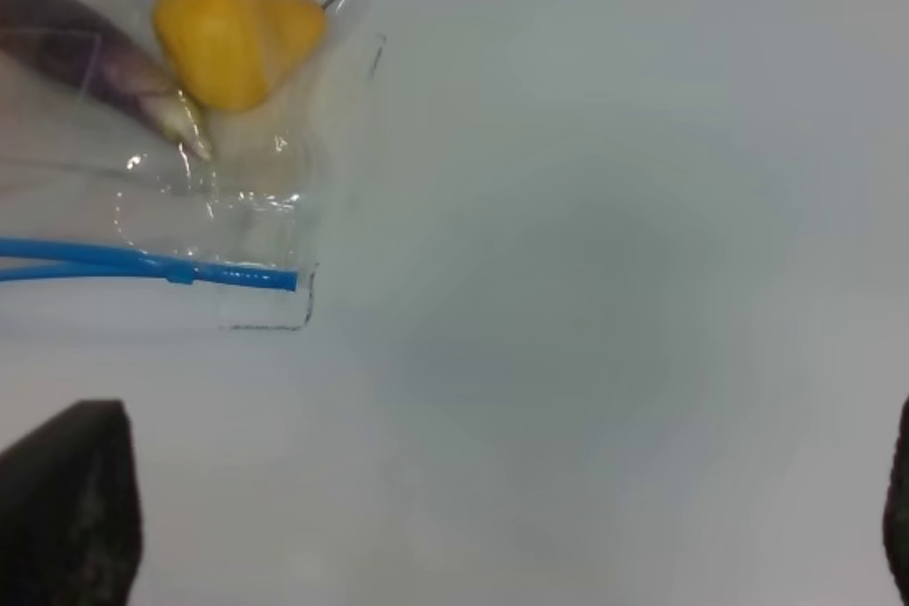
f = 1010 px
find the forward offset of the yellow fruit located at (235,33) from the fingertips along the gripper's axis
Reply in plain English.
Along where the gripper points, the separation between its tips and the yellow fruit located at (235,33) is 410 mm.
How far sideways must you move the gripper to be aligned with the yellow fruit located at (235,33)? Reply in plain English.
The sideways correction needed to align the end effector with the yellow fruit located at (235,33) is 115 mm to the left.
